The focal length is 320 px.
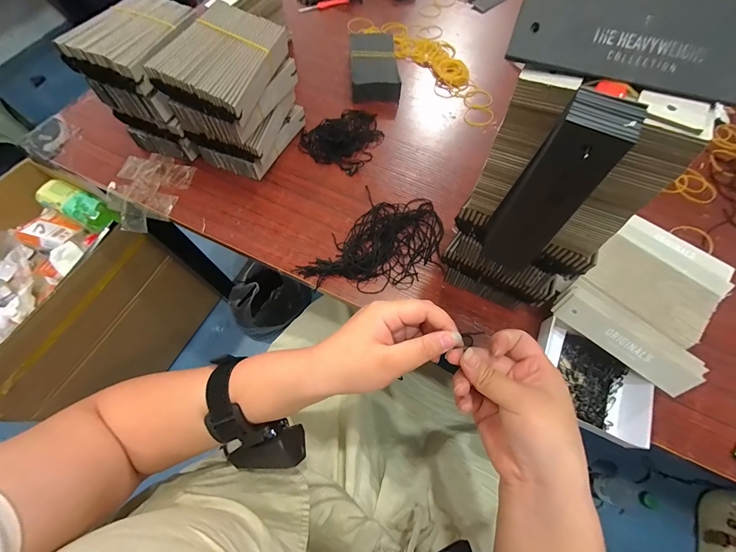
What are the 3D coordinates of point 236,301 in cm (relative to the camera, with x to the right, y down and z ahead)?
(-38.0, 7.3, 93.4)

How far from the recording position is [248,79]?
13.96 inches

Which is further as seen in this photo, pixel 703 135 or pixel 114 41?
pixel 114 41

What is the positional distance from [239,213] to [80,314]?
54.2cm

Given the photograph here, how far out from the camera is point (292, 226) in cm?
43.3

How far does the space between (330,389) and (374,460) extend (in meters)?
0.240

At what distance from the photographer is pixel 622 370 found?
346mm

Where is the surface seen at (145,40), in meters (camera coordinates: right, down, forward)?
(-0.252, -0.267, 0.365)

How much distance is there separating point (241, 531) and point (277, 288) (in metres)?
0.787

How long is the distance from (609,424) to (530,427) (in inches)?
6.87

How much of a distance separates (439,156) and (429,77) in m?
0.180

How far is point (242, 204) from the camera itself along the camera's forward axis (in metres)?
0.447

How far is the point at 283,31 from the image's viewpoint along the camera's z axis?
374mm

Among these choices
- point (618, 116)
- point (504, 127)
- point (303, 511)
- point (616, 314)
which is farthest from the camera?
point (616, 314)

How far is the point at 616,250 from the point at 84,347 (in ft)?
3.343

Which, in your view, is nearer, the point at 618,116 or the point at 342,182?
the point at 618,116

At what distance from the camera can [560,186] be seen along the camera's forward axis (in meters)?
0.182

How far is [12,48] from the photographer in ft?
5.658

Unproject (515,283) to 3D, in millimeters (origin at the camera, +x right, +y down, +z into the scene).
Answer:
(149, 8, 326)

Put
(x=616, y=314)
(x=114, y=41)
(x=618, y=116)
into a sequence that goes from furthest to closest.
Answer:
(x=114, y=41) > (x=616, y=314) > (x=618, y=116)

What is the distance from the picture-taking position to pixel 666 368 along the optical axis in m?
0.303

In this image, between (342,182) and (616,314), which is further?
(342,182)

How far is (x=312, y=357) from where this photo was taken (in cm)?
25.7
